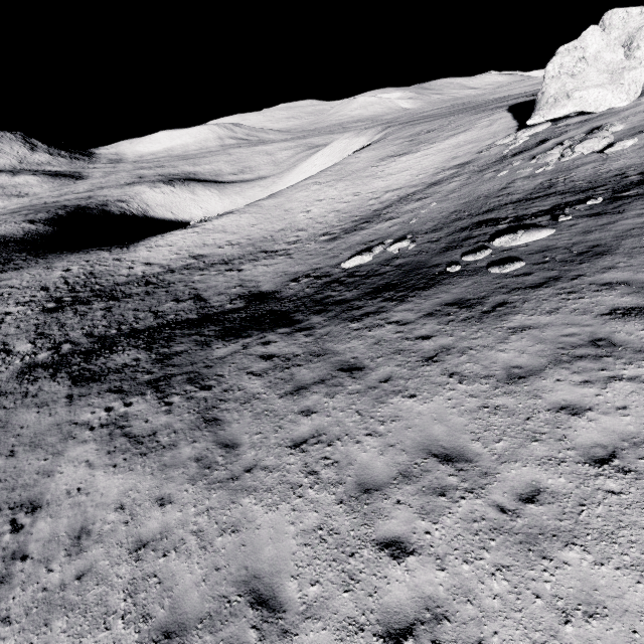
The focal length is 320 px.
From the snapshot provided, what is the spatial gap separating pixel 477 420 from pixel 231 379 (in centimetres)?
859

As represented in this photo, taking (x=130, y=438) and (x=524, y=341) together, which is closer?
(x=524, y=341)

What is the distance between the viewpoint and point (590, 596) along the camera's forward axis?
4.14 meters

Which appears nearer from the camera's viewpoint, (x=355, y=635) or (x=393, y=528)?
(x=355, y=635)

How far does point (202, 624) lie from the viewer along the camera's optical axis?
555 cm

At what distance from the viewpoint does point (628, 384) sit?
6.10 meters

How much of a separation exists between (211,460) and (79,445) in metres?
6.57

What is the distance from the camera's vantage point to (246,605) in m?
5.56

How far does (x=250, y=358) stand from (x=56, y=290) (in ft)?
108

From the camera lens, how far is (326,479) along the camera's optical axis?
22.8ft

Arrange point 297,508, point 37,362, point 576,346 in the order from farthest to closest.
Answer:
point 37,362 > point 576,346 > point 297,508

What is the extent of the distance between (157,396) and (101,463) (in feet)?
9.95

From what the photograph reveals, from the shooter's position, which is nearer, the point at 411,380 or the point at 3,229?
the point at 411,380

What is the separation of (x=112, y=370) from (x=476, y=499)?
17.6 meters

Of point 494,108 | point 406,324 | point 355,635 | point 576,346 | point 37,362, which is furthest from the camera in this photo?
point 494,108

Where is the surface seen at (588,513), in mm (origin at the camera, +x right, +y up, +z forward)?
(3965, -2856, 4797)

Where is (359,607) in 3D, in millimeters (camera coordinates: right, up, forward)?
(580, -4388, 4953)

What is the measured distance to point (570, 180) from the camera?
661 inches

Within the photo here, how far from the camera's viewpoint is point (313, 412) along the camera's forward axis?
8.88m

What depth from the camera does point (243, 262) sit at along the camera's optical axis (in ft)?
105

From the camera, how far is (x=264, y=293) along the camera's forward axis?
844 inches

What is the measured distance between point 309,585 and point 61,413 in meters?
14.3

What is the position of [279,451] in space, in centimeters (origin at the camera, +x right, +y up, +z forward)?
(-108, -327, 815)
